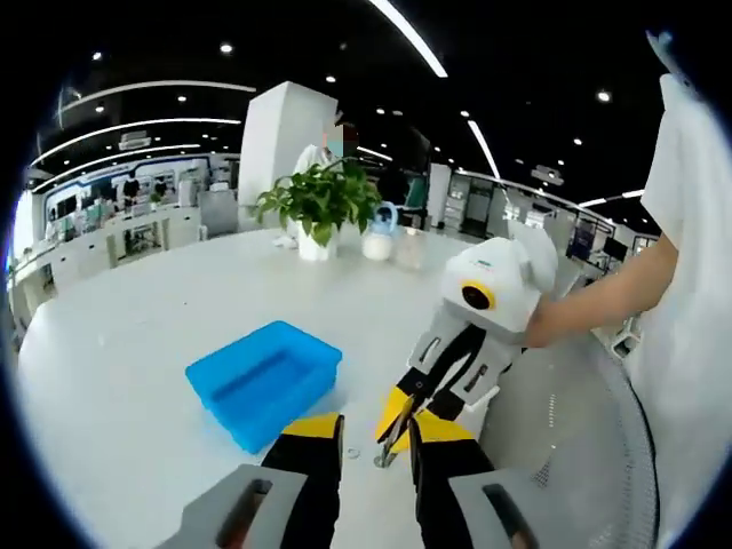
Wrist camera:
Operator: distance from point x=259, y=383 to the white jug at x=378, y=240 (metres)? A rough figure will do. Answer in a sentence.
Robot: The distance is about 0.63 m.
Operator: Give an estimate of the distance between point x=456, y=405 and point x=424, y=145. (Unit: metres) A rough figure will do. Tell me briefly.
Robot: About 2.06 m apart.
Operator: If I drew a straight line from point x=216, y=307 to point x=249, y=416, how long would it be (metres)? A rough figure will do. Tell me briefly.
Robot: 0.30 m
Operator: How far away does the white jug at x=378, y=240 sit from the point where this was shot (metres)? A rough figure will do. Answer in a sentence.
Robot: That's 0.80 m.
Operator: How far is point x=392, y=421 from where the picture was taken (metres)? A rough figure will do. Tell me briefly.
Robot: About 0.17 m from the camera.
